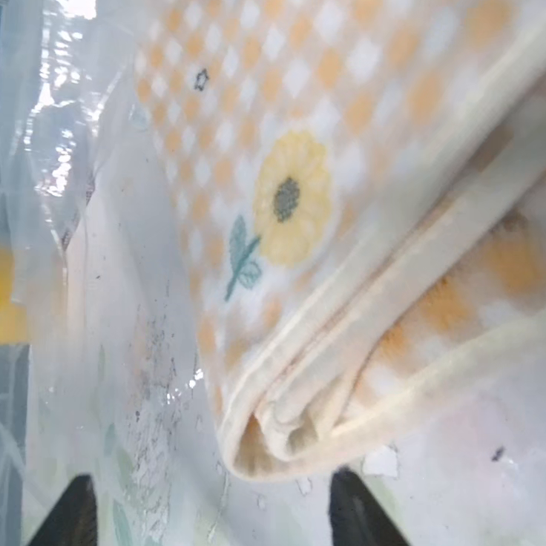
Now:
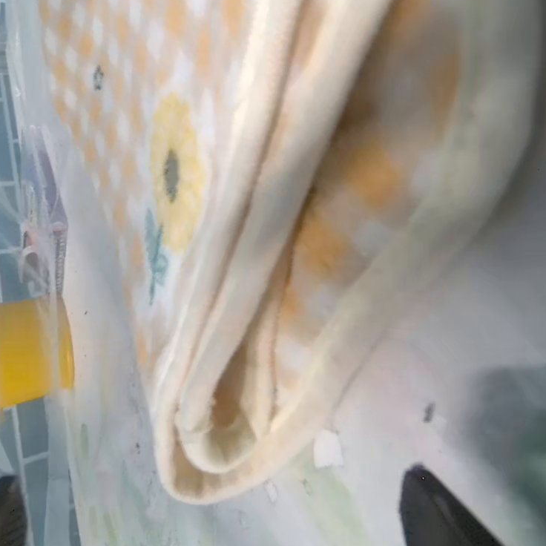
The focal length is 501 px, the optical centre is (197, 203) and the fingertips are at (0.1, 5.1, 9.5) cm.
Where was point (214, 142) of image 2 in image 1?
[353, 192]
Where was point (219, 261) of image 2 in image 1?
[347, 292]
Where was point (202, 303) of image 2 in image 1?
[318, 321]
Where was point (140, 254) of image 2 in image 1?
[220, 253]
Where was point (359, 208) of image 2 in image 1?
[494, 289]
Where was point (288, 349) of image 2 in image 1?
[380, 376]
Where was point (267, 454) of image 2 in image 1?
[324, 453]
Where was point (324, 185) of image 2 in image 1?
[464, 262]
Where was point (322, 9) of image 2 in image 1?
[510, 132]
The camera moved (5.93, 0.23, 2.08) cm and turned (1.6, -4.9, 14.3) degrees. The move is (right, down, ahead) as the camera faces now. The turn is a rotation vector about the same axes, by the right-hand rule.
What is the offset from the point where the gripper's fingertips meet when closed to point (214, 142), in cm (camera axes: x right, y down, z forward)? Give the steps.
Same point in image 1: (353, 192)
Lens distortion: small
Without the rotation = (353, 192) rotated by (-1.6, 4.9, -14.3) degrees = (395, 161)
Parallax in x = 395 − 214 = 181 px
Pixels from centre = 395 − 197 = 198 px
Depth = (focal length × move right − pixels from centre × move ahead) / parallax = (501 × 5.93 − 198 × 2.08) / 181 = (2970.93 − 411.84) / 181 = 2559.09 / 181 = 14.1 cm
Right of the camera = (x − centre x) × depth / focal length = (214 − 197) × 14.1 / 501 = 0.5 cm
Down from the camera = (y − centre y) × depth / focal length = (142 − 203) × 14.1 / 501 = -1.7 cm
From the fingertips = (right, down, depth) − fingertips = (0.5, -1.7, 14.1) − (0.1, 5.1, 9.5) = (0.4, -6.8, 4.6) cm
Between the fingers? no
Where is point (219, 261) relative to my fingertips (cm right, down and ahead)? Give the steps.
Same point in image 1: (347, 292)
Lens distortion: small
Without the rotation = (347, 292) rotated by (-1.6, 4.9, -14.3) degrees = (415, 263)
Parallax in x = 415 − 219 = 196 px
Pixels from centre = 415 − 197 = 218 px
Depth = (focal length × move right − pixels from centre × move ahead) / parallax = (501 × 5.93 − 218 × 2.08) / 196 = (2970.93 − 453.44) / 196 = 2517.49 / 196 = 12.8 cm
Right of the camera = (x − centre x) × depth / focal length = (219 − 197) × 12.8 / 501 = 0.6 cm
Down from the camera = (y − centre y) × depth / focal length = (261 − 203) × 12.8 / 501 = 1.5 cm
From the fingertips = (right, down, depth) − fingertips = (0.6, 1.5, 12.8) − (0.1, 5.1, 9.5) = (0.5, -3.6, 3.3) cm
Between the fingers? no
